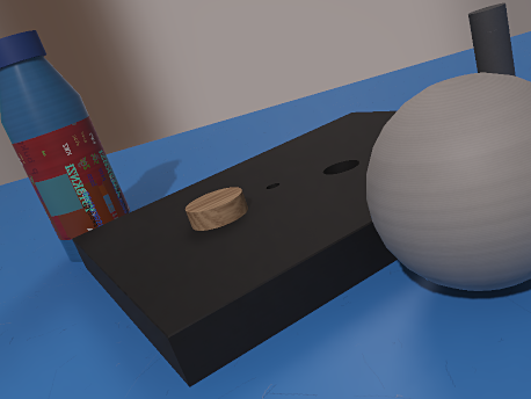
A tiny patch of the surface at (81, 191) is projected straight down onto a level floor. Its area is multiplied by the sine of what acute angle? approx. 0°
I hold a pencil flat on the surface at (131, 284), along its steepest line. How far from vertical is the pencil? approx. 90°
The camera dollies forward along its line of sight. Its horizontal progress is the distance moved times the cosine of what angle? approx. 17°
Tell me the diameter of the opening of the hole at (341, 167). approx. 18 millimeters
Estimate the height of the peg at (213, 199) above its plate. approx. 9 millimeters
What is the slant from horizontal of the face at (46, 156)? approx. 90°
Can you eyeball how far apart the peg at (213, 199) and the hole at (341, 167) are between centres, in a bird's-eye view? approx. 65 millimeters
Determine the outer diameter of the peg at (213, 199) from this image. approx. 28 millimeters
